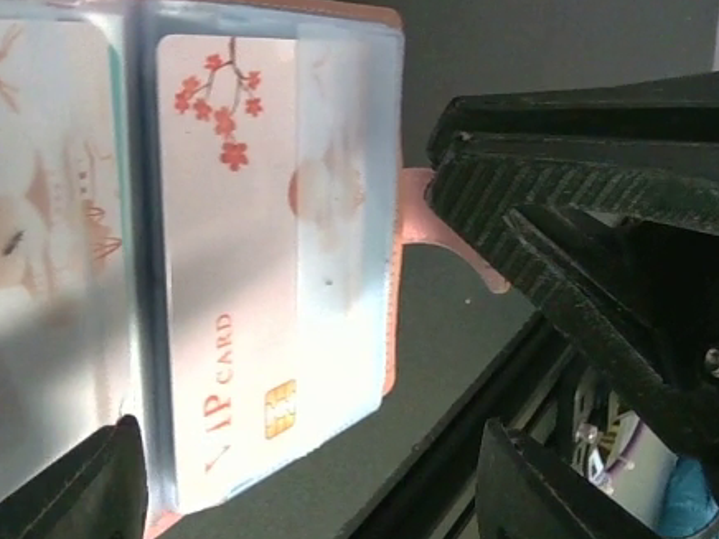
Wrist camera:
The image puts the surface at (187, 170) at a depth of 10.5 cm.
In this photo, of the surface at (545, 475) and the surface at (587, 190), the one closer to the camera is the surface at (545, 475).
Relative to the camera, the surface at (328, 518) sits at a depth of 18.3 cm.
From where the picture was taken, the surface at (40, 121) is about 8.4 cm away.
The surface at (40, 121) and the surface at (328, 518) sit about 13.8 cm from each other.
